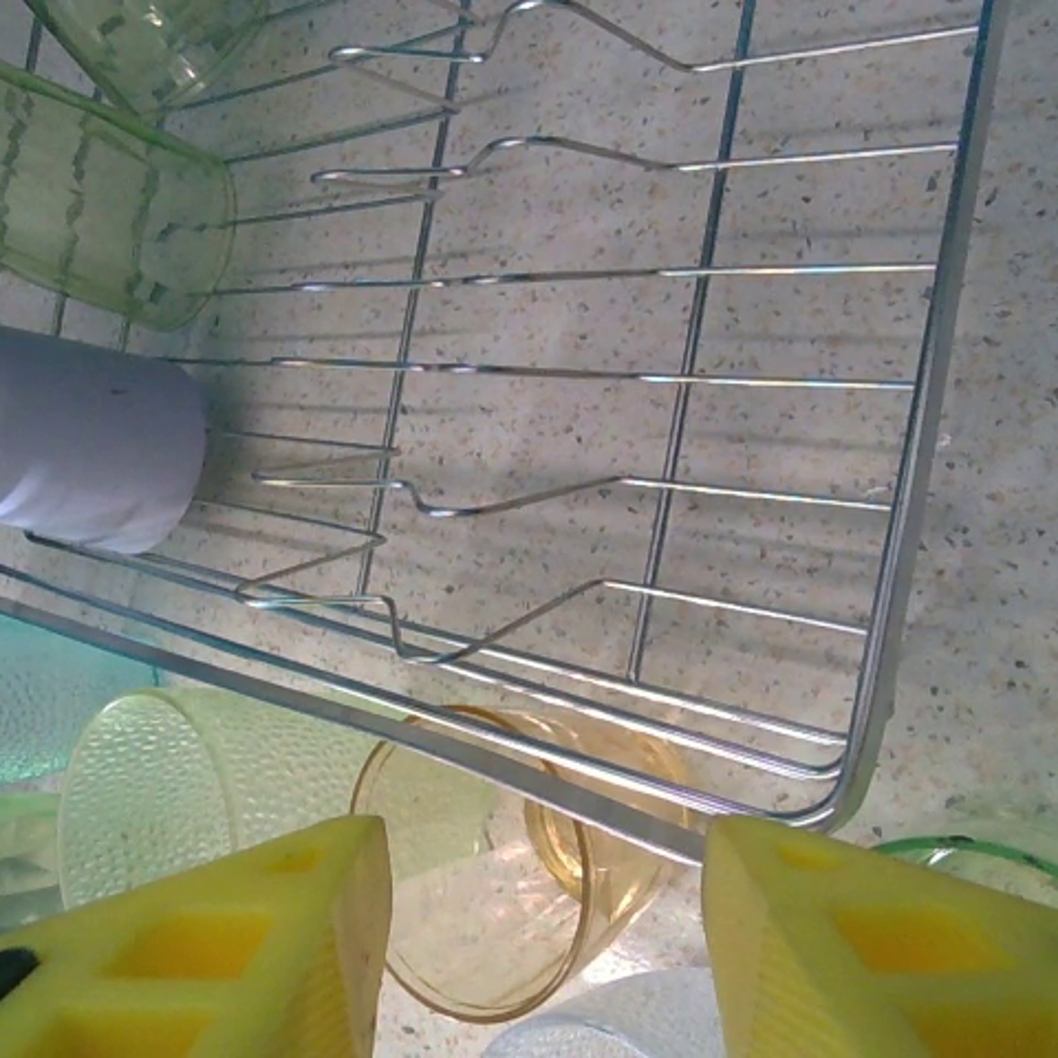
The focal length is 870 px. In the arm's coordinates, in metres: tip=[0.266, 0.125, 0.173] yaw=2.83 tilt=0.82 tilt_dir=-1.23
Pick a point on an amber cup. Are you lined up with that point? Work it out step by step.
Amber cup: at (486, 926)
Where the gripper would land if lowered straight down: (881, 748)
Offset right in the picture ≈ -0.104 m
Offset up in the picture ≈ -0.051 m
Picture right, in the arm's axes = (cos(yaw), sin(yaw)) = (cos(2.83), sin(2.83)) = (-0.952, 0.307)
Picture up, in the arm's axes = (-sin(yaw), cos(yaw)) = (-0.307, -0.952)
Move = offset right × picture right + offset up × picture up = -0.104 × (-0.952, 0.307) + (-0.051) × (-0.307, -0.952) = (0.115, 0.017) m
New position = tip + move = (0.266, 0.125) + (0.115, 0.017) = (0.381, 0.142) m
Distance to move = √(0.115² + 0.017²) = 0.116 m
Lined up (within 0.02 m)? 0.116 ≥ 0.02, so no
